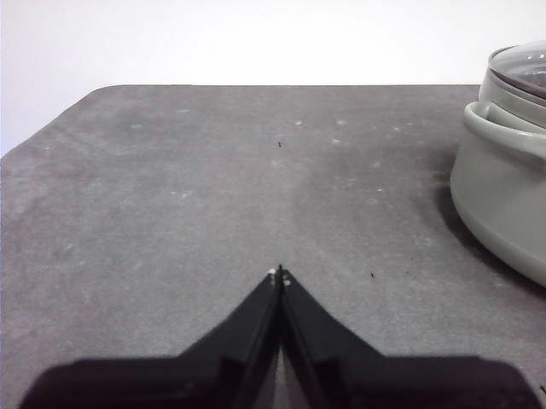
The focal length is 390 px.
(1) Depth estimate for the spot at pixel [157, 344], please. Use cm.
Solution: 24.9 cm
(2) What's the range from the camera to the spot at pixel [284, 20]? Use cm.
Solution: 66.2 cm
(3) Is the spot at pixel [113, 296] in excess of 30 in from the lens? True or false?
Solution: false
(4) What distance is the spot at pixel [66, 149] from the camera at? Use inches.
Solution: 19.3 in
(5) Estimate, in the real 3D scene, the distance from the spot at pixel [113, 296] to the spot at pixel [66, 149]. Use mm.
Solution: 286 mm
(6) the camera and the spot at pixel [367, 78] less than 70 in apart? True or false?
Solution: true
